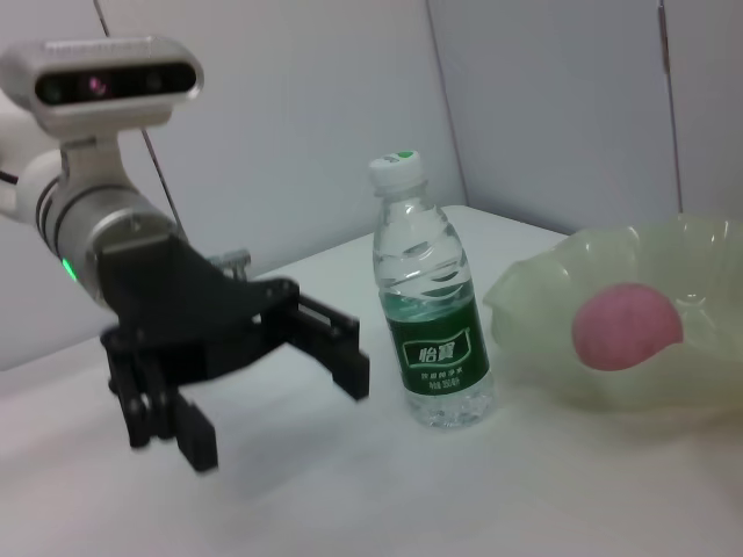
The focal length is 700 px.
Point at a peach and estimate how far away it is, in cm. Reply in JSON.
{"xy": [626, 327], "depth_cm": 42.5}
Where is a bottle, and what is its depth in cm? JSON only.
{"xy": [428, 311], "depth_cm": 42.1}
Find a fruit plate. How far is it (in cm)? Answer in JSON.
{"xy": [546, 302], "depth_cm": 54.0}
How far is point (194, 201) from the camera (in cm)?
81.5
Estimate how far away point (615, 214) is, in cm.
65.6
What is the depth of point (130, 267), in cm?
33.6
